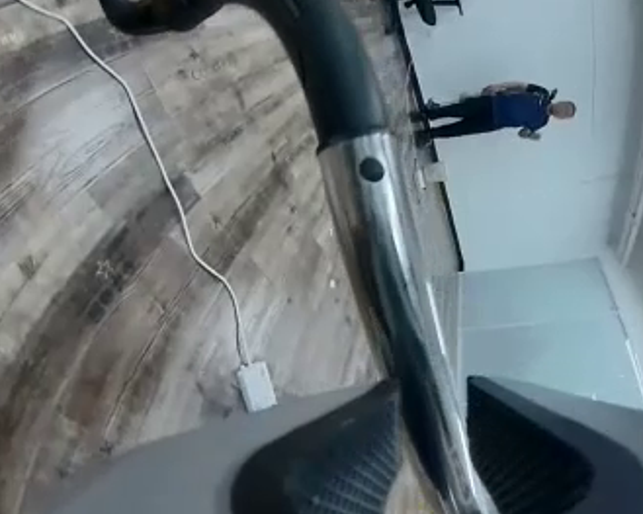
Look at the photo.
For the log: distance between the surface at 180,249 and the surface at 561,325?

4.37 metres

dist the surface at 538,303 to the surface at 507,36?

3.63 metres

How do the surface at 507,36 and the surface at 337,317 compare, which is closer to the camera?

the surface at 337,317

